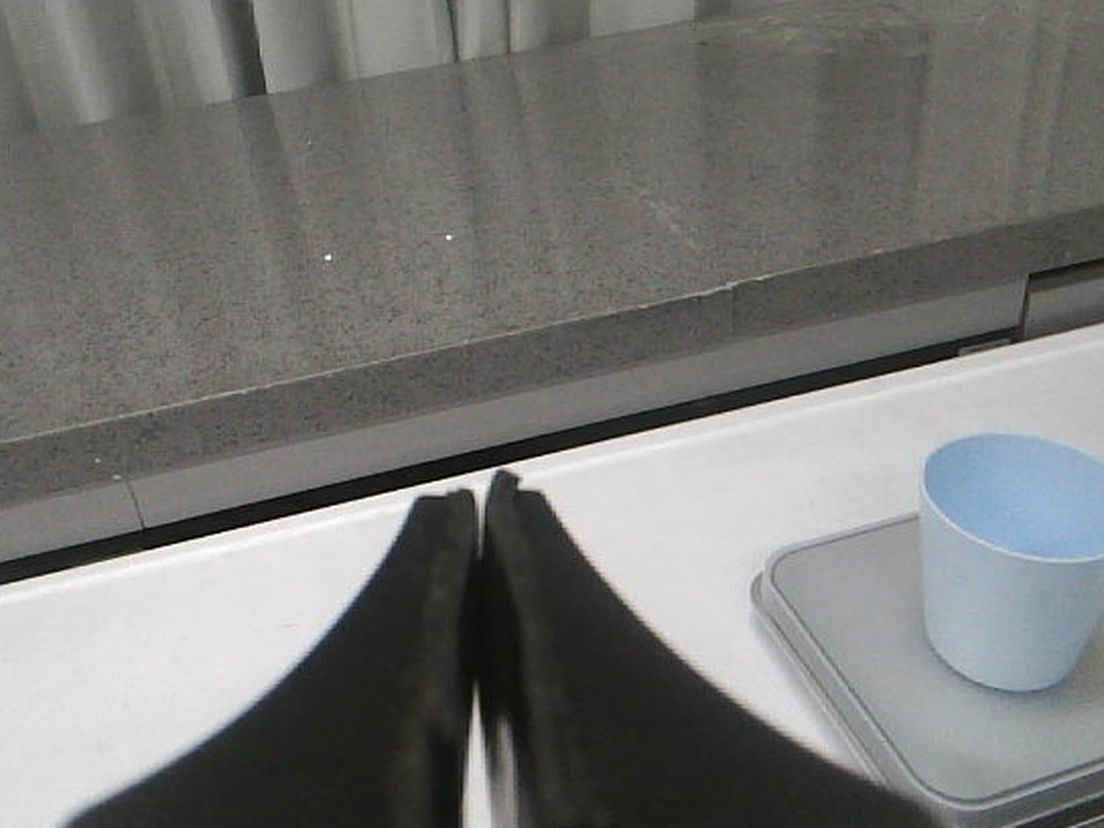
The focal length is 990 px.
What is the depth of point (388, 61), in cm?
113.8
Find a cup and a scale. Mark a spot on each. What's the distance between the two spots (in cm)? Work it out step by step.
Cup: at (1023, 514), depth ≈ 40.9 cm
Scale: at (1017, 772), depth ≈ 37.6 cm
Offset in the image plane ≈ 9.3 cm
Depth offset = 40.9 − 37.6 = 3.3 cm
Distance = √(offset in the image plane² + depth offset²) = √(9.3² + 3.3²) = 9.9 cm
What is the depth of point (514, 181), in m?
0.788
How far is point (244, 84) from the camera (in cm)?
113.0
